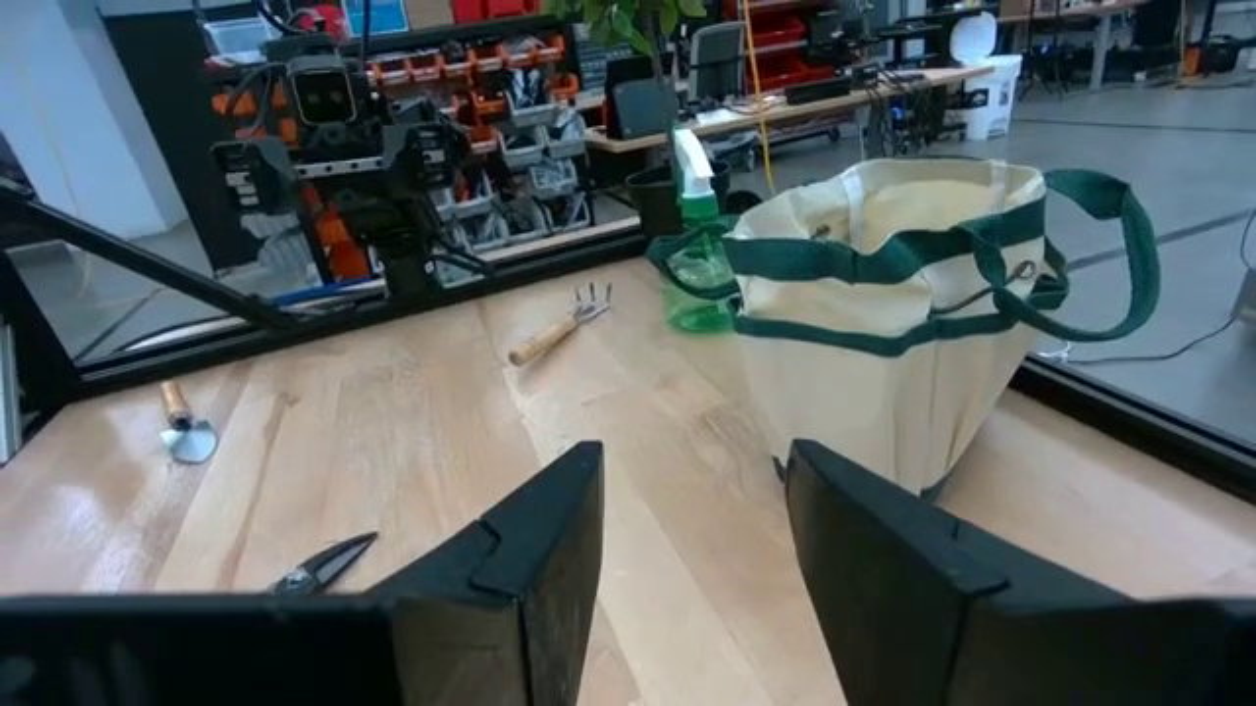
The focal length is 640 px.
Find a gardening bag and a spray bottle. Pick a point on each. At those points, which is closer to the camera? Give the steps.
Gardening bag: pixel (899, 287), depth ≈ 25.6 cm
Spray bottle: pixel (699, 263), depth ≈ 54.9 cm
Compare the depths: 25.6 < 54.9
Answer: gardening bag
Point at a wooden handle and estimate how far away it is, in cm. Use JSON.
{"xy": [542, 342], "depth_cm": 57.1}
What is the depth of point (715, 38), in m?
3.329
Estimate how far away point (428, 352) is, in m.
0.626
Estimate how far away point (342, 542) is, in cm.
37.0
